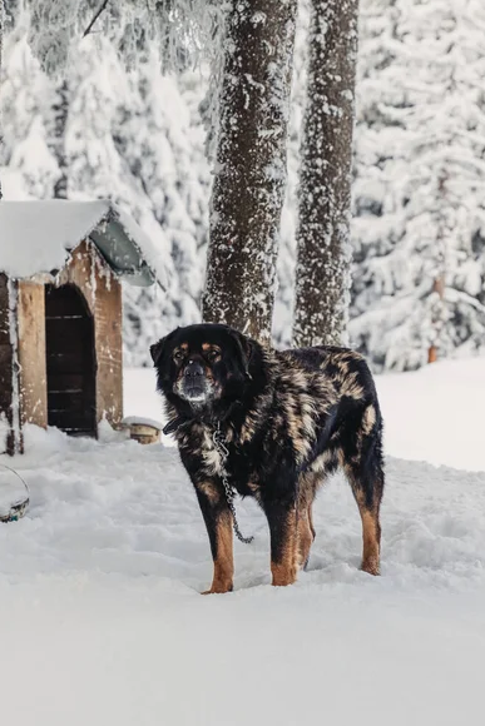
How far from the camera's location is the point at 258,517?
5.84 meters

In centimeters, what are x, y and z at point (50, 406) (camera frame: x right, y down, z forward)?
(-225, 51, 966)

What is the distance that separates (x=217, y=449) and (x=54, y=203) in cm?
566

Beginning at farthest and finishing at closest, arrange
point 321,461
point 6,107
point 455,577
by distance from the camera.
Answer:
point 6,107 → point 321,461 → point 455,577

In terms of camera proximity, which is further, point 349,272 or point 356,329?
point 356,329

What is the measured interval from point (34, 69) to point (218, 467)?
1994 cm

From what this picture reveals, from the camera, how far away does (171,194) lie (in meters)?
25.0

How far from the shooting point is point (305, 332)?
8913 millimetres

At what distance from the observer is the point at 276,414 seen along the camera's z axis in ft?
13.4

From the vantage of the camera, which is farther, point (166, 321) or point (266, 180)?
point (166, 321)

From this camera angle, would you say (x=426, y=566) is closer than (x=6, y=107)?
Yes

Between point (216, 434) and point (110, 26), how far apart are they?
28.1 feet

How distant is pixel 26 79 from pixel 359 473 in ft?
64.8

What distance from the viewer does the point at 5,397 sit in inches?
312

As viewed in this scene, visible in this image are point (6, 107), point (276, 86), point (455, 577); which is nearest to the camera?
point (455, 577)

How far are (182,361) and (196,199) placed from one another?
72.7 feet

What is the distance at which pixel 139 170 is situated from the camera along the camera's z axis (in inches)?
968

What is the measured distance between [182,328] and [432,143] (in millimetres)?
21355

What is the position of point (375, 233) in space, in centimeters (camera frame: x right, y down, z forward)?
(405, -395, 2508)

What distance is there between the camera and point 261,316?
22.2ft

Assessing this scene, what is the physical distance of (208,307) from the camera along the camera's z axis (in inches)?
270

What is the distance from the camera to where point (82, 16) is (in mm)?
10396

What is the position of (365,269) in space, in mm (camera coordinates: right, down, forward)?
(3815, -2900, 25542)
